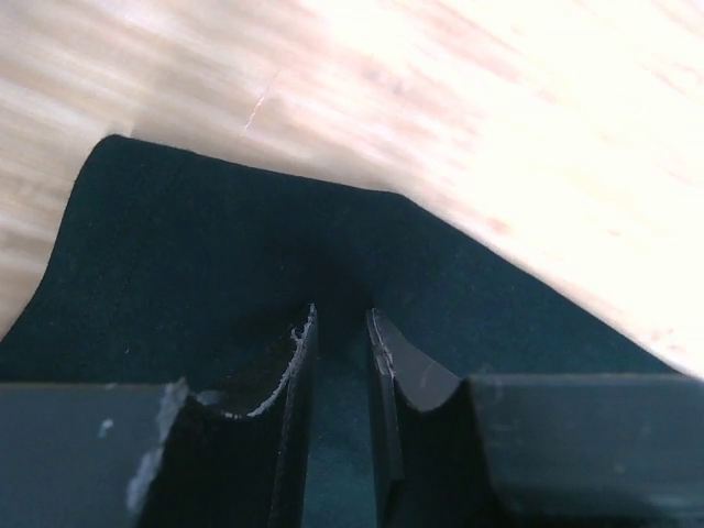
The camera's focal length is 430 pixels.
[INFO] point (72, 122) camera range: 0.123 m
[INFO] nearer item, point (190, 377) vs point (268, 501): Point (268, 501)
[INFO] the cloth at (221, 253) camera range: 0.136 m
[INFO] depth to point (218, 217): 0.134 m
